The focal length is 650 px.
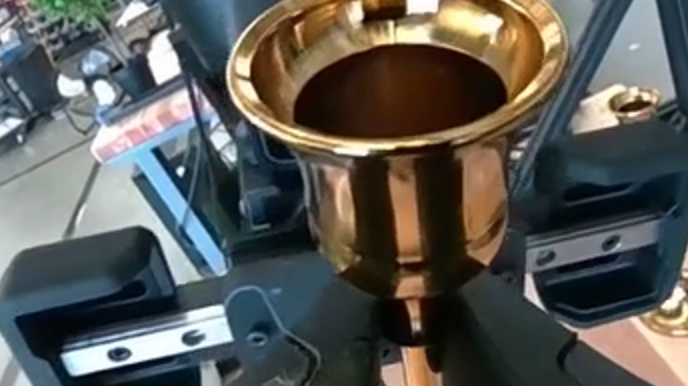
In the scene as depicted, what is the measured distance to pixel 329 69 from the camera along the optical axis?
0.097 metres

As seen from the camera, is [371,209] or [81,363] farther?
[81,363]

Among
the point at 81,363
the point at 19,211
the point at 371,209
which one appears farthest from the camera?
the point at 19,211

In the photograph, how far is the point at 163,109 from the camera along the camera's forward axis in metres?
1.666

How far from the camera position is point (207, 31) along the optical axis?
21.2 centimetres

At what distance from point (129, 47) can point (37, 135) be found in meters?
3.826

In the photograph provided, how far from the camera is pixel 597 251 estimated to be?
0.189 m

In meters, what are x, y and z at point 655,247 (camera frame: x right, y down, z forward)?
(0.093, 0.016, 0.192)

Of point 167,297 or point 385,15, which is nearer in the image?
point 385,15

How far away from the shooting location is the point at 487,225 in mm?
85

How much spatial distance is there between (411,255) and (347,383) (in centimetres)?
2.2

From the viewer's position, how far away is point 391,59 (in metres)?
0.098

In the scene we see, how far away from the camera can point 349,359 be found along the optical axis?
7.1 cm

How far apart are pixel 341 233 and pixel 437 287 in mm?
15

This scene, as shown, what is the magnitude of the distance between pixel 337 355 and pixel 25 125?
5996 mm

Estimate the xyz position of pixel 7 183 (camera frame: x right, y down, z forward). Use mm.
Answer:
(-2501, -75, 4811)

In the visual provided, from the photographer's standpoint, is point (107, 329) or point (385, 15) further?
point (107, 329)

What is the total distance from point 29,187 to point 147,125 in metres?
3.346

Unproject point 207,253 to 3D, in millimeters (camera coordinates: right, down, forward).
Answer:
(-391, 171, 1859)

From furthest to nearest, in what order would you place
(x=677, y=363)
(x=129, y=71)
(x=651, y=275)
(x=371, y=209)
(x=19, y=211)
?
1. (x=19, y=211)
2. (x=129, y=71)
3. (x=677, y=363)
4. (x=651, y=275)
5. (x=371, y=209)

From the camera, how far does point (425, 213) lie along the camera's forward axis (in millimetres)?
78

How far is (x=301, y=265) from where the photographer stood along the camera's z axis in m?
0.157
